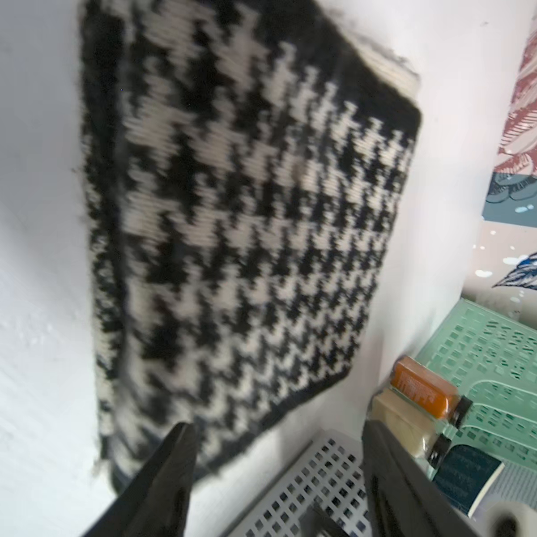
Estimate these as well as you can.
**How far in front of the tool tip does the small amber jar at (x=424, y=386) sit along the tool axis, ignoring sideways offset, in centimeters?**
Around 25.1 cm.

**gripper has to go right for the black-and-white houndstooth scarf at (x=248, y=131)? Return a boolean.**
False

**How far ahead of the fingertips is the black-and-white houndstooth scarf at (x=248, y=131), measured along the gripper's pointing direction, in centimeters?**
Around 4.9 cm.

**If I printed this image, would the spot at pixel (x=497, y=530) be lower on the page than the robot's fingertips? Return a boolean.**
True.

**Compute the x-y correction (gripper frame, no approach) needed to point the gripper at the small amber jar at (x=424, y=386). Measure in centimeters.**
20.8 cm right, 26.0 cm down.

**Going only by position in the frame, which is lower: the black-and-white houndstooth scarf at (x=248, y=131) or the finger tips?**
The finger tips.

